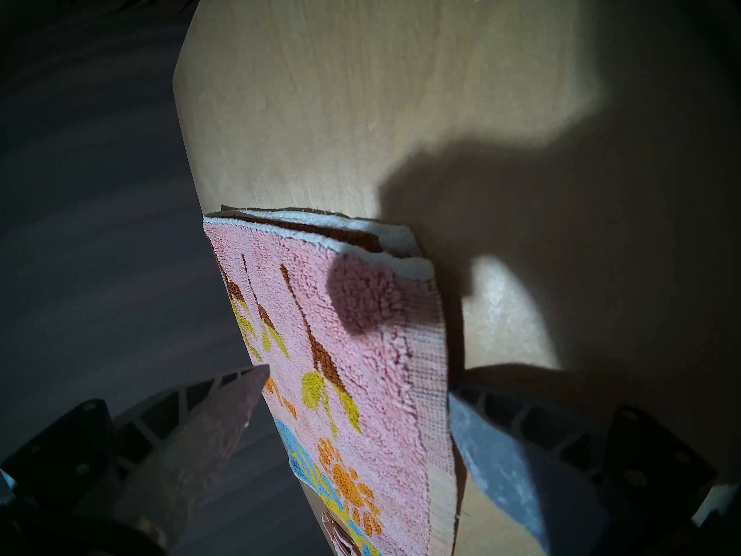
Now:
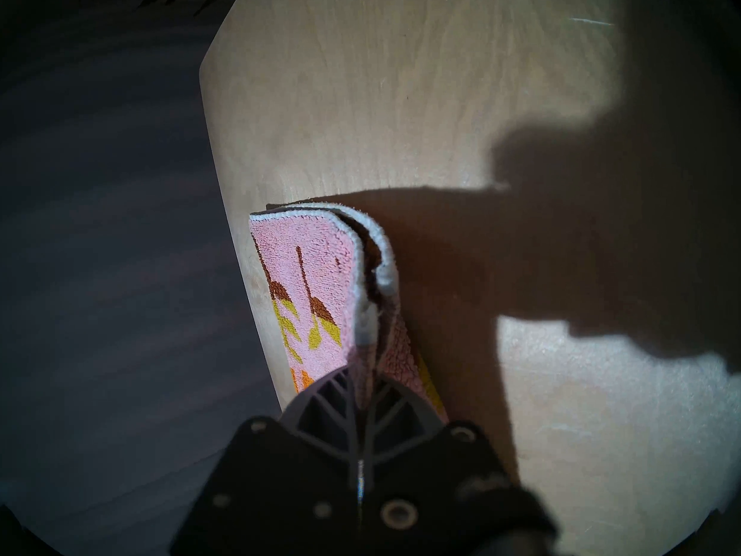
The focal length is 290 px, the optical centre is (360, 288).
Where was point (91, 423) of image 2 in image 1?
hidden
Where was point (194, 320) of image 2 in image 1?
[191, 331]
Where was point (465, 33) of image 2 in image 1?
[510, 61]
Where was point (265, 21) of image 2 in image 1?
[227, 27]
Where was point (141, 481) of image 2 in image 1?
hidden
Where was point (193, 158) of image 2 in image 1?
[181, 164]
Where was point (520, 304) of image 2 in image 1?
moved
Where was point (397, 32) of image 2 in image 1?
[393, 51]
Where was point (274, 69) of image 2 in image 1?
[239, 88]
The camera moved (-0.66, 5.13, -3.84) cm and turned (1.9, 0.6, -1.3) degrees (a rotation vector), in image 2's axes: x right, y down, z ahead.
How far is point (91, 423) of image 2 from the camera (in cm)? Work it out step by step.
Match in image 1: hidden, so can't triangulate
Depth by eye ≈ 75.9 cm
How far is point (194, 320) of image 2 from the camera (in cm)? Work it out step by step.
Match in image 1: (191, 331)
Lens distortion: too large to triangulate
Depth by eye ≈ 91.2 cm
